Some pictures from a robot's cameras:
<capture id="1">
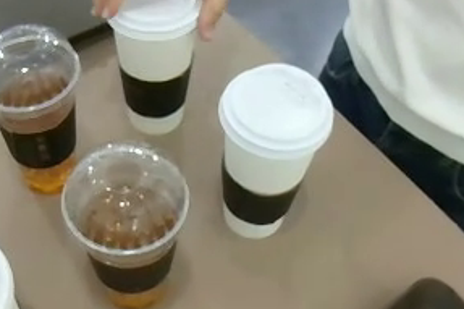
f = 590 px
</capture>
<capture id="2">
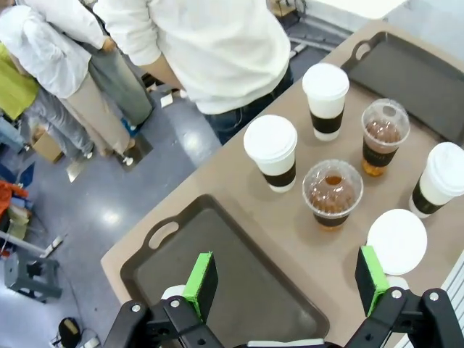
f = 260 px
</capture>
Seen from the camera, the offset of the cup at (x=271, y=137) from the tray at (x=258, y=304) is 0.015 m to the right, 0.311 m up and 0.034 m back.
